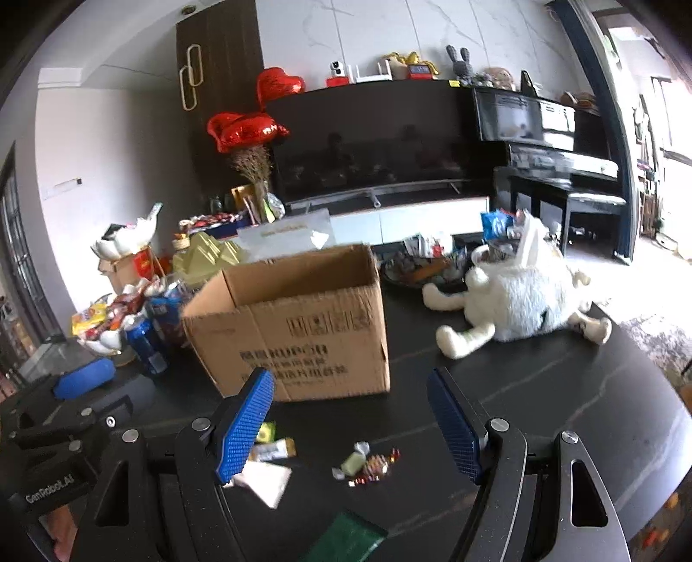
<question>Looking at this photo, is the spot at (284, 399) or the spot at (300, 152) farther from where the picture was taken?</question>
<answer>The spot at (300, 152).</answer>
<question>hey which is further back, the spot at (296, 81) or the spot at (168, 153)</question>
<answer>The spot at (168, 153).</answer>
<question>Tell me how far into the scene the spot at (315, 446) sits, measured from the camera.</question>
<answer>10.6 inches.</answer>
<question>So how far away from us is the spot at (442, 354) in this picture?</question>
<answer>14.3 inches.</answer>
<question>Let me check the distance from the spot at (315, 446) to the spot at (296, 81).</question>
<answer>70.0 inches.</answer>
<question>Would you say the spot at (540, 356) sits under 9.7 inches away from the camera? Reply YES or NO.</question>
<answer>NO.</answer>
